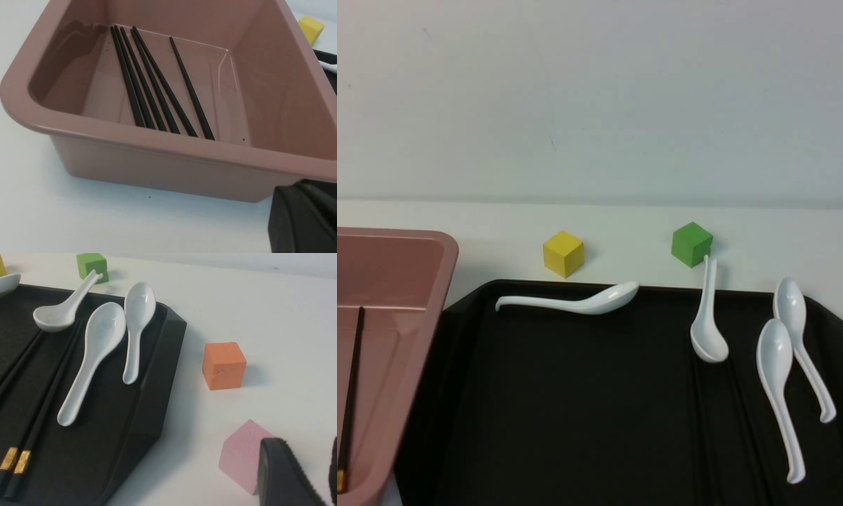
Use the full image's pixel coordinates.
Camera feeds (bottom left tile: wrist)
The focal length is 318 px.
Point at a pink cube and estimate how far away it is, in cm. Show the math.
Location: (243, 457)
Endpoints: (234, 481), (255, 422)
Span in pixels = sqrt((255 - 234)^2 + (481 - 422)^2) = 63 px
Actual span: about 4.9 cm
Distance = focal length * actual span / span in pixels = 318 * 4.9 / 63 = 24.7 cm
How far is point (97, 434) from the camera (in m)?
0.284
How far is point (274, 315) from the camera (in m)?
0.449
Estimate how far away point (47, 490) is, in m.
0.244
